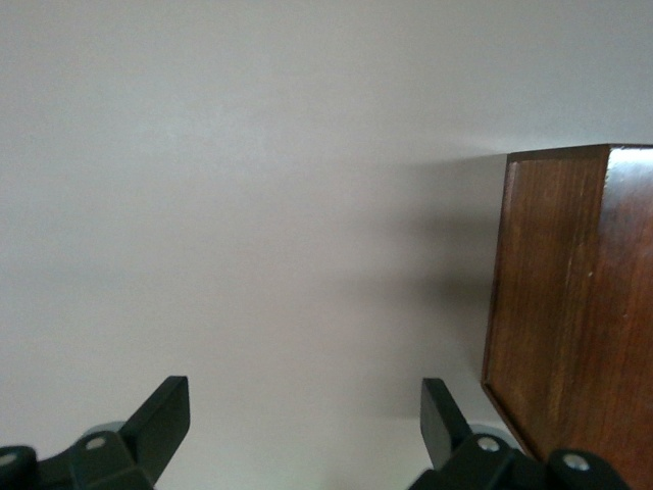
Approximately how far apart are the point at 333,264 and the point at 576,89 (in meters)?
0.404

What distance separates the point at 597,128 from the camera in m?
0.530

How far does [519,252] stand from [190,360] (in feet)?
1.643

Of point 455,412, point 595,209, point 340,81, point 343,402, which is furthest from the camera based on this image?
point 343,402

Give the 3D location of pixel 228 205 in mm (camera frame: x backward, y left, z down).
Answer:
(-566, 145, -63)

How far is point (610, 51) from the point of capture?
0.512m

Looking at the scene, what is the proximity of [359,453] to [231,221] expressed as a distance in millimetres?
422

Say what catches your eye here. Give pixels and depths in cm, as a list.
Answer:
- box [576,306]: 37.0 cm

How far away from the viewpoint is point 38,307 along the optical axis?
602 mm

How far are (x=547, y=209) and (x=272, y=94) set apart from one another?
372 mm

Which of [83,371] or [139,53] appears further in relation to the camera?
[83,371]

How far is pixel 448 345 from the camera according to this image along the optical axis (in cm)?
59.5

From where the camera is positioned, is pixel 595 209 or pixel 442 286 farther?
pixel 442 286

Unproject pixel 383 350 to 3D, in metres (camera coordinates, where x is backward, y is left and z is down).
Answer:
(-0.600, -0.081, 0.153)

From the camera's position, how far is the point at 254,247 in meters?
0.576

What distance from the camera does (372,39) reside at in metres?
0.517

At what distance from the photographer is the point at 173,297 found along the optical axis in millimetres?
594

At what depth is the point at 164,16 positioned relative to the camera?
52.0 cm
